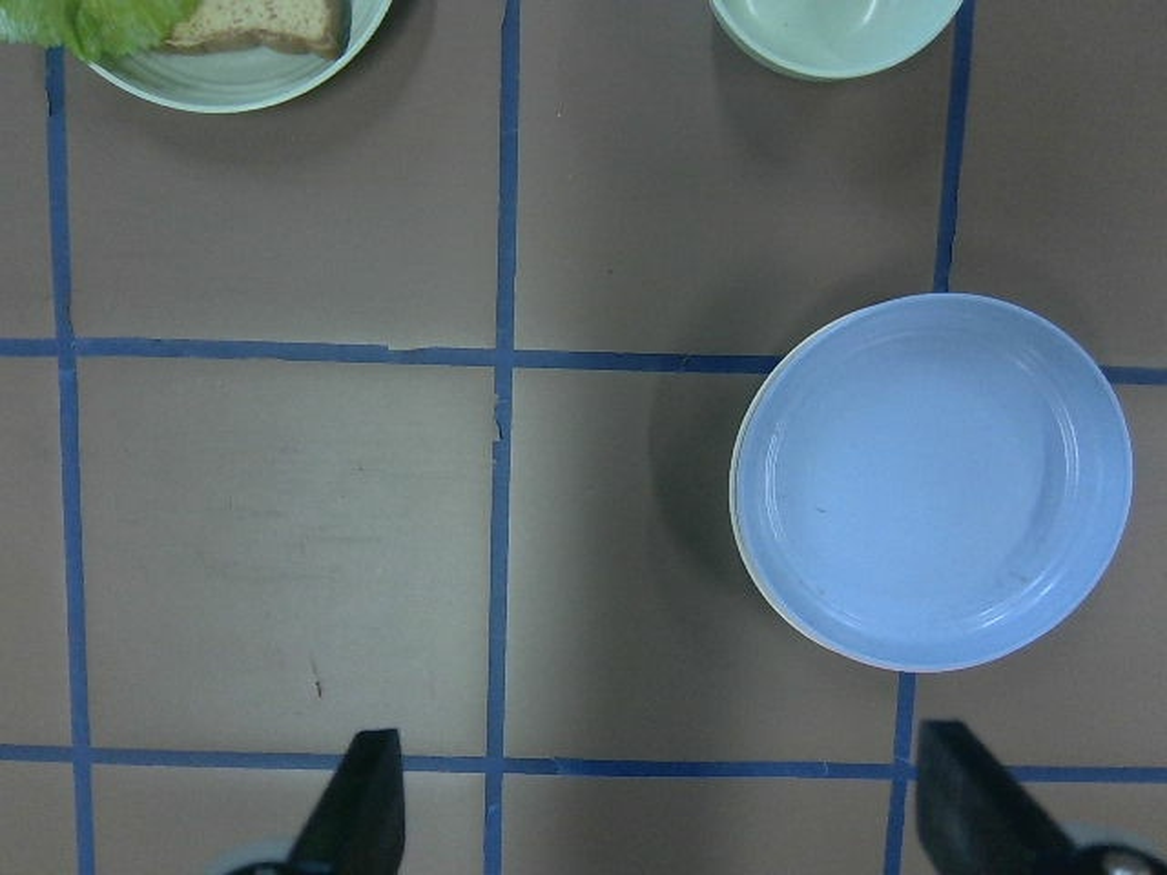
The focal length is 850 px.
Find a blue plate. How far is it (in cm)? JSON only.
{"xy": [930, 474], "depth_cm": 48.0}
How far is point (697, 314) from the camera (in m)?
0.472
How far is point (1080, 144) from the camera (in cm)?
46.5
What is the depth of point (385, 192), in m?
0.460
